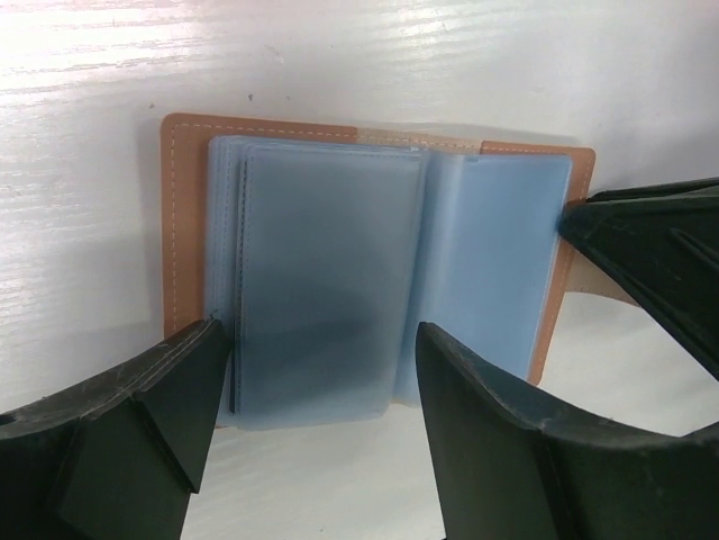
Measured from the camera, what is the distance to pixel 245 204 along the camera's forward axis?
13.5 cm

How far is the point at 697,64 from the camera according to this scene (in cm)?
21.4

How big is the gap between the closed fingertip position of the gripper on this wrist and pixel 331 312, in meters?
0.009

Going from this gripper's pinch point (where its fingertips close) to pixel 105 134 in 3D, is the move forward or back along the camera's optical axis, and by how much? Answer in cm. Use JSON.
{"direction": "back", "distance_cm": 2.0}

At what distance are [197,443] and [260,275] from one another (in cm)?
5.0

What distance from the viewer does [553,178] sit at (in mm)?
181

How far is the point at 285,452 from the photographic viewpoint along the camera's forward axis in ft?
0.597

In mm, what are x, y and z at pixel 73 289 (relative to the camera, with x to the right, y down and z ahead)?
(-82, 6, 135)

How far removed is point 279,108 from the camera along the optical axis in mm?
146

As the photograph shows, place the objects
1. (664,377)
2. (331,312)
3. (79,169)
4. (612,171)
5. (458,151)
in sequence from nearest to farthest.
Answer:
(79,169) → (331,312) → (458,151) → (612,171) → (664,377)

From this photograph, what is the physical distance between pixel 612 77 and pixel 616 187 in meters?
0.045

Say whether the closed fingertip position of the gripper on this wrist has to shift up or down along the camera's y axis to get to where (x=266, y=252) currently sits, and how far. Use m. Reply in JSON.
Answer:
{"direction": "up", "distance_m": 0.023}

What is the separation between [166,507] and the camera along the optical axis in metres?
0.099

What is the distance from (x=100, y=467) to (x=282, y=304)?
0.266ft

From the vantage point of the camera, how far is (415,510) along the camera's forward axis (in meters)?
0.220

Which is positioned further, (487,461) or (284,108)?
(284,108)

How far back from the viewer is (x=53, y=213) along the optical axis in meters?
0.128

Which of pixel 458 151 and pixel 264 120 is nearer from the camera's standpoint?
pixel 264 120

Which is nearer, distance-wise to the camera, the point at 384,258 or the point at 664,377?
the point at 384,258

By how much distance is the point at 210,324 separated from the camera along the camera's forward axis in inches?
5.32

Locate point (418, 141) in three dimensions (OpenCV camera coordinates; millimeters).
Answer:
(20, -44, 169)

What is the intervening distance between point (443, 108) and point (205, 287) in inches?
3.92

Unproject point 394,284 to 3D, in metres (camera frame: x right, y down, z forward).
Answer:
(0.011, 0.005, 0.161)

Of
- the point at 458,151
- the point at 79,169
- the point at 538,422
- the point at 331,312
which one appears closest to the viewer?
the point at 538,422

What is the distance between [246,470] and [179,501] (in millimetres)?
74

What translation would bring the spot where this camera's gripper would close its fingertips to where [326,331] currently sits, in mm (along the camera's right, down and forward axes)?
(2, 1, 7)

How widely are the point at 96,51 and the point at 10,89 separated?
23 mm
